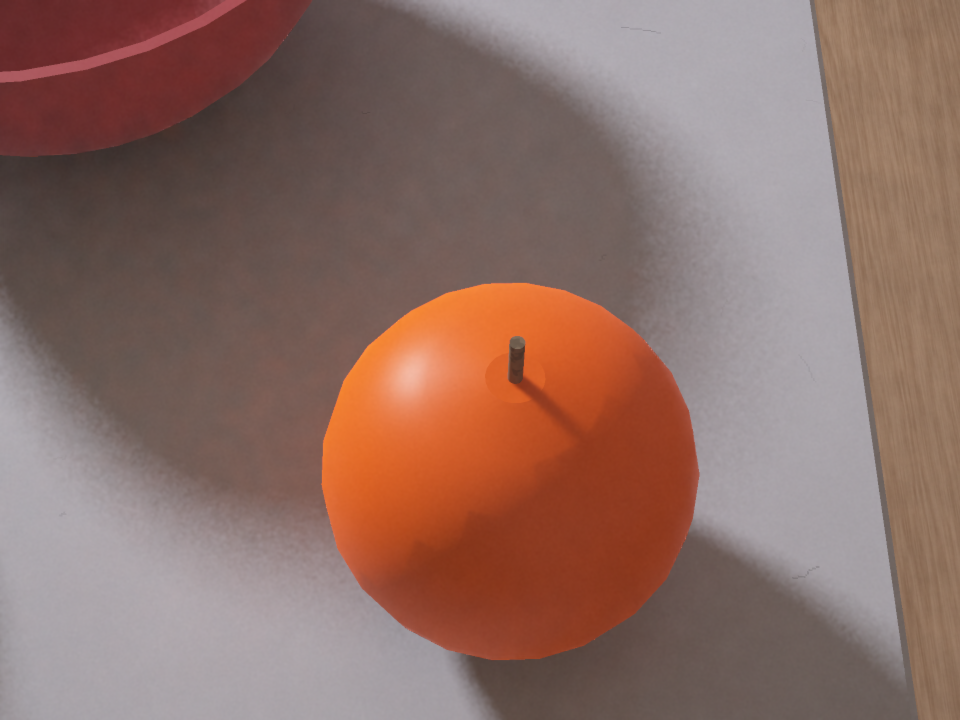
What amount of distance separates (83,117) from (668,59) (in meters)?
0.15

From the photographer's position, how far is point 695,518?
0.26m

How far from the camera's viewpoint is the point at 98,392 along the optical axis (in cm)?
27.3

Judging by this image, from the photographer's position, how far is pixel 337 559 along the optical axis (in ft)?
0.83

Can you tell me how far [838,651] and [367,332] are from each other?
4.75 inches

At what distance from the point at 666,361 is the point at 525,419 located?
0.09 metres

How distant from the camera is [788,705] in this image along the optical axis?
0.776 ft

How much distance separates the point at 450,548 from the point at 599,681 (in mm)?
59

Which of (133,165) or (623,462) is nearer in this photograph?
(623,462)

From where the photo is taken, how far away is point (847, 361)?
27.9 centimetres

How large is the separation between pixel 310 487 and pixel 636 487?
0.09m

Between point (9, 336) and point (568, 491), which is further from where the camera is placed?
point (9, 336)

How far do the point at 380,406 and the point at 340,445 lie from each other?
0.45 inches

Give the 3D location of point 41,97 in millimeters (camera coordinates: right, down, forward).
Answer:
(-88, -53, 252)

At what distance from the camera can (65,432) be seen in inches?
10.53

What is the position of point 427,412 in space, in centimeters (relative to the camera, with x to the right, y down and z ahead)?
(-0.8, 0.8, 20.1)

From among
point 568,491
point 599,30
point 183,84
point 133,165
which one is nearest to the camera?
point 568,491

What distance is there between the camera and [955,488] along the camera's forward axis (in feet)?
4.15

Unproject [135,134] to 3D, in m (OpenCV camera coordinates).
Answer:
(-0.077, -0.051, 0.281)

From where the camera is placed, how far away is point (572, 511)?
196 mm

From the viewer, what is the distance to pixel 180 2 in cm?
33.5

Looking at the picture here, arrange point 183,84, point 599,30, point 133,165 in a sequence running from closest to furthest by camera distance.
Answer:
point 183,84, point 133,165, point 599,30
